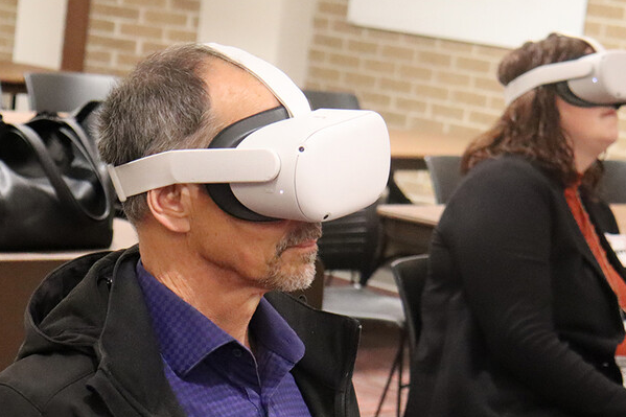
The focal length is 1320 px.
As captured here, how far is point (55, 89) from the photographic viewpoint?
17.5 feet

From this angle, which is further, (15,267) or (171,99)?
(15,267)

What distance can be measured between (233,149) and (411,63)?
617 centimetres

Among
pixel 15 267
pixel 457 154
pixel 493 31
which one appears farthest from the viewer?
pixel 493 31

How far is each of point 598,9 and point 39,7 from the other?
11.0 feet

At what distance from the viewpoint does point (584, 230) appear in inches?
109

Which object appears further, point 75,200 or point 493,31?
point 493,31

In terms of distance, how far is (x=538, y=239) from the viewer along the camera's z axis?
255 cm

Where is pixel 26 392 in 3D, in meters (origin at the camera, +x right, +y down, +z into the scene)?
(-0.28, 0.18, 1.27)

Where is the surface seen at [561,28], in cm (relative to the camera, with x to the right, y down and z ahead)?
(128, -93, 680)

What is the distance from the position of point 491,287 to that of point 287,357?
3.56 ft

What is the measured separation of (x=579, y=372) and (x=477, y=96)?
478cm

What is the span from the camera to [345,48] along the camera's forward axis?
7760mm

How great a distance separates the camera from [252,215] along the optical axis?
140cm

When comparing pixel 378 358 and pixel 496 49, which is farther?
pixel 496 49

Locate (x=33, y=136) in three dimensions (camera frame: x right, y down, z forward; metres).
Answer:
(-0.50, -0.13, 2.37)

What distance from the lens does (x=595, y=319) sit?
2.62 meters

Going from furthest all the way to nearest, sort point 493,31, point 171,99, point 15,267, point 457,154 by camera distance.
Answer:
point 493,31
point 457,154
point 15,267
point 171,99

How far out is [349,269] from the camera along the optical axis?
438cm

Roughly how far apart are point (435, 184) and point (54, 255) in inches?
78.0

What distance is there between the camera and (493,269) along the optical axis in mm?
2531

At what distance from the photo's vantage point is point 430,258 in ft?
8.87

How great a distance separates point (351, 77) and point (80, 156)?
536cm
